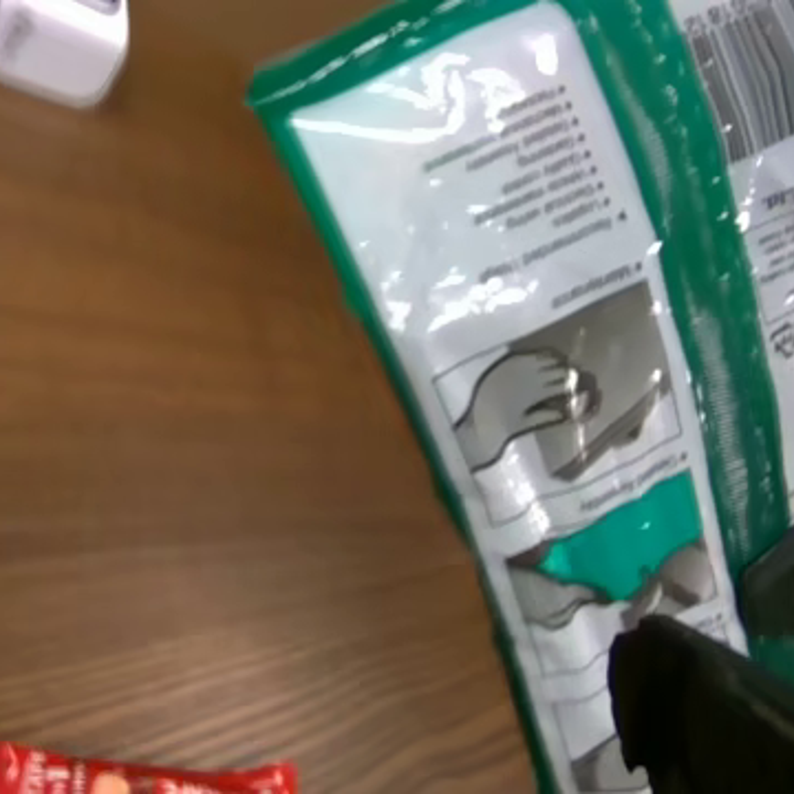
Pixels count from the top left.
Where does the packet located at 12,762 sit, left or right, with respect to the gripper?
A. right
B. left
B
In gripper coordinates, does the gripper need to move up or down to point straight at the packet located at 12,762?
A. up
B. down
B
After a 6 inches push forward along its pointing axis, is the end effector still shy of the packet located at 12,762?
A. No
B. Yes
A
